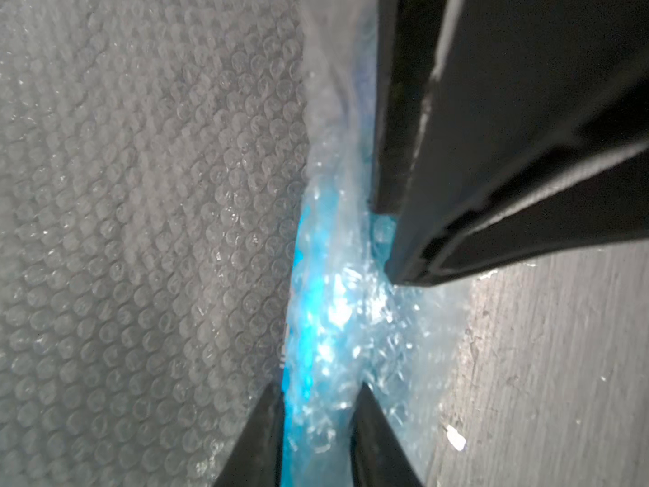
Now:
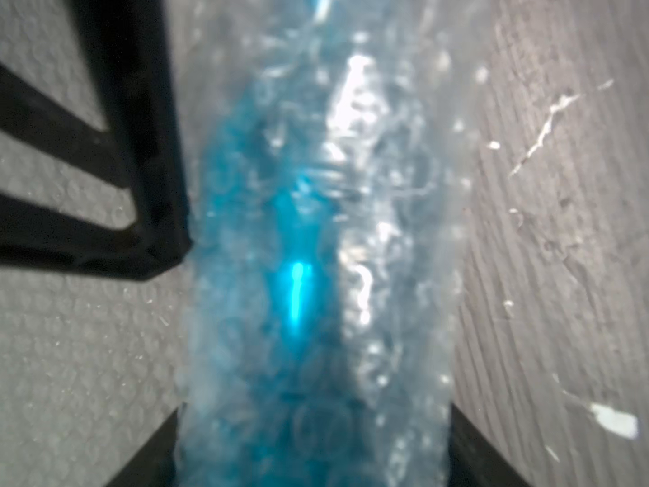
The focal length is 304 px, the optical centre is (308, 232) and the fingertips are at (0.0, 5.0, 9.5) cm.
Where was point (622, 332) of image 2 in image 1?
[480, 393]
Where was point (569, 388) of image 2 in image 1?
[442, 412]
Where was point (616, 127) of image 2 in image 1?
[525, 289]
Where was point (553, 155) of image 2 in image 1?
[492, 285]
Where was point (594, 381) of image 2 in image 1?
[455, 413]
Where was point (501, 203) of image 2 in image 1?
[456, 296]
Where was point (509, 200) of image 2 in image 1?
[461, 297]
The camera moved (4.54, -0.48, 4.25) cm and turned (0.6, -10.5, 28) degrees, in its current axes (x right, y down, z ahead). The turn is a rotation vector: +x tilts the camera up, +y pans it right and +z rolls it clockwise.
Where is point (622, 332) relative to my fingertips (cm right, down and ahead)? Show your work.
Match in image 1: (480, 393)
Lens distortion: small, but non-square pixels can throw off triangulation
Depth ≈ 8.2 cm
Right of the camera ≈ 8.5 cm
Down from the camera ≈ 2.5 cm
Offset = (right, down, depth) - fingertips = (8.5, 2.5, 8.2) - (0.0, 5.0, 9.5) = (8.5, -2.5, -1.3) cm
Between the fingers? no
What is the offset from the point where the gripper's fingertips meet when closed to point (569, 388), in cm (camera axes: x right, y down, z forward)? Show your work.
Match in image 1: (442, 412)
Lens distortion: small, but non-square pixels can throw off triangulation
Depth ≈ 8.6 cm
Right of the camera ≈ 7.4 cm
Down from the camera ≈ 4.2 cm
Offset = (right, down, depth) - fingertips = (7.4, 4.2, 8.6) - (0.0, 5.0, 9.5) = (7.4, -0.8, -0.9) cm
Between the fingers? no
